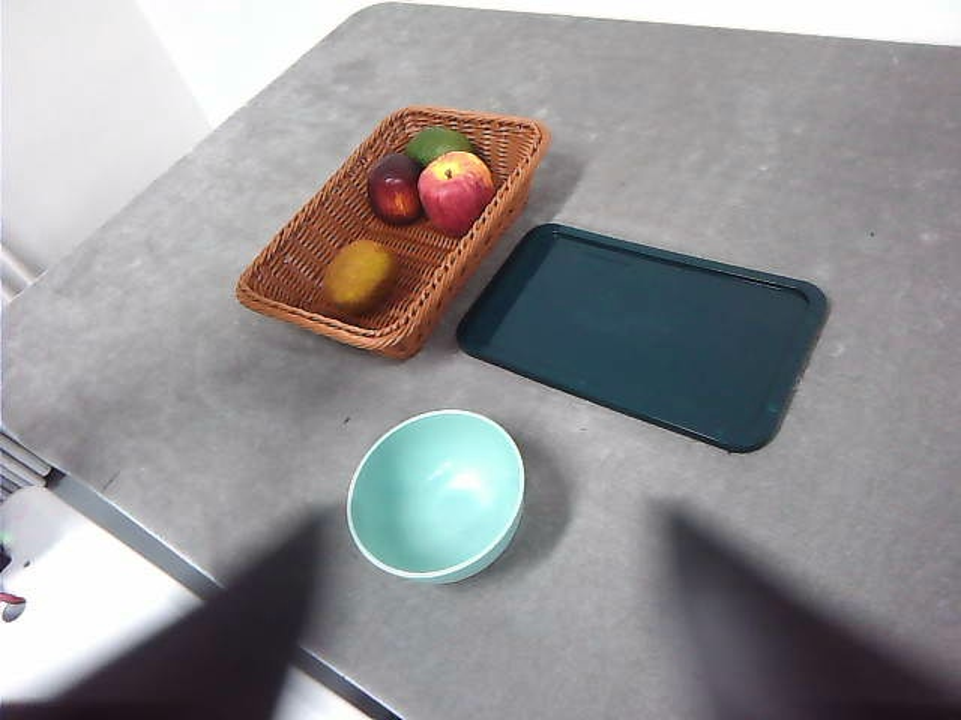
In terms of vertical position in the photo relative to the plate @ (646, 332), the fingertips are further down.
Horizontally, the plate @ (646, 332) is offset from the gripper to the right.
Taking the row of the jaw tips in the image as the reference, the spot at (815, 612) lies below it.
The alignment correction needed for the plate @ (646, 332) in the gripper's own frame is 4.9 in right and 4.2 in down.
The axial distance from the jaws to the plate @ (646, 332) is 16.2 in.
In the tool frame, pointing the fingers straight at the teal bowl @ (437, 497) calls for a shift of 1.6 in left and 7.7 in down.
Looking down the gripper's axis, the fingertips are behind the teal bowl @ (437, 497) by 12.2 in.
